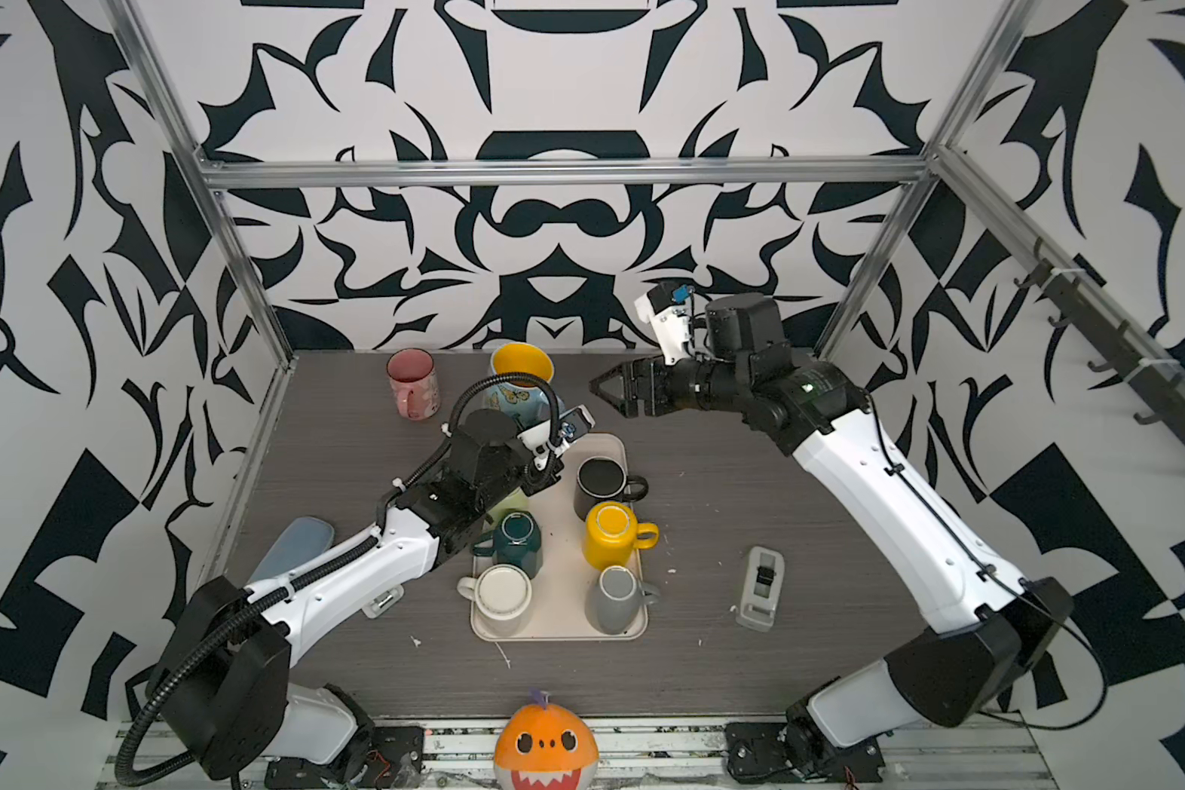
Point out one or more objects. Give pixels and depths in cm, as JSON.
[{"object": "grey mug", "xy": [613, 601], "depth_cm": 79.1}, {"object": "dark green mug", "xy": [516, 539], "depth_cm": 83.6}, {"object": "aluminium frame rail", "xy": [211, 173], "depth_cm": 94.3}, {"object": "black mug", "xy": [601, 480], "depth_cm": 92.4}, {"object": "yellow mug", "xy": [614, 535], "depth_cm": 85.9}, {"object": "white cream mug", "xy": [500, 594], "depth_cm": 81.9}]
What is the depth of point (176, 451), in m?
0.92
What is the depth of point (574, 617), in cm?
87.8
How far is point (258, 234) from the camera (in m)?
1.05
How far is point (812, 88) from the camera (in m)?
0.87
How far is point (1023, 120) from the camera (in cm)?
79.9
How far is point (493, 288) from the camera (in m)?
1.16
